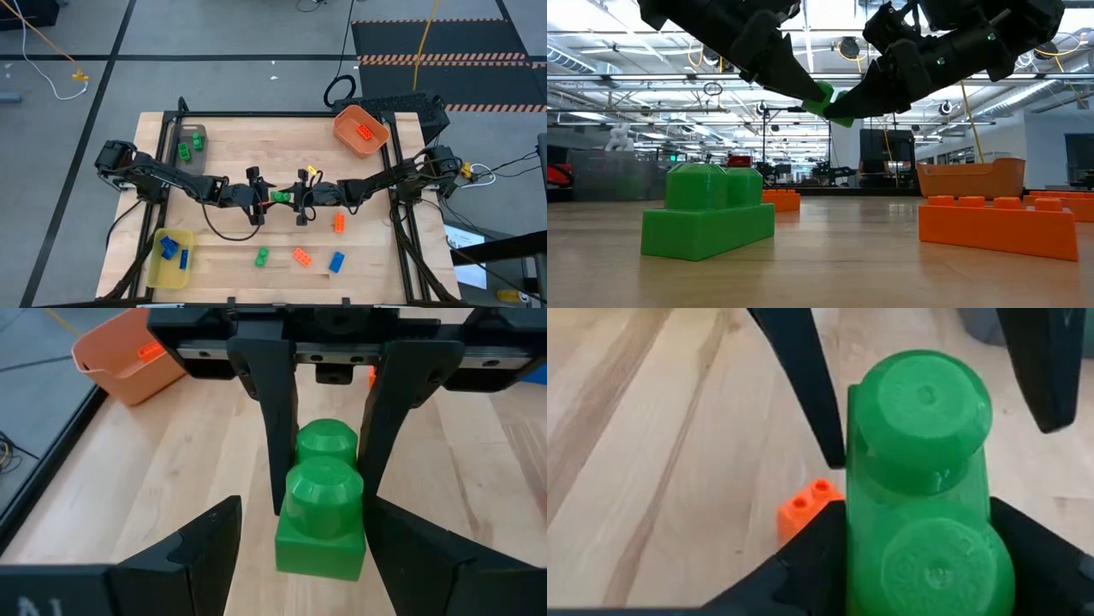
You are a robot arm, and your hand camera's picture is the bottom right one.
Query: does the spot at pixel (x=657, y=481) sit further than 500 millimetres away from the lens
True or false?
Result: false
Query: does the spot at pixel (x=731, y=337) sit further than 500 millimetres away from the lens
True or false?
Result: false
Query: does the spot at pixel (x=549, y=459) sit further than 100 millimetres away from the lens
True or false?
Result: true
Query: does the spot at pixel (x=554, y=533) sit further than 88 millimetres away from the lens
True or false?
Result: true
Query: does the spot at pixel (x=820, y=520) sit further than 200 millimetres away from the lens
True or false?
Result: false
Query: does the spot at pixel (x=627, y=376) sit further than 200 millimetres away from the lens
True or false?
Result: true
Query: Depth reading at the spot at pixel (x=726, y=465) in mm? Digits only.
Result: 259
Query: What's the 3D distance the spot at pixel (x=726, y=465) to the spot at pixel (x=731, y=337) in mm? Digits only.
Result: 137
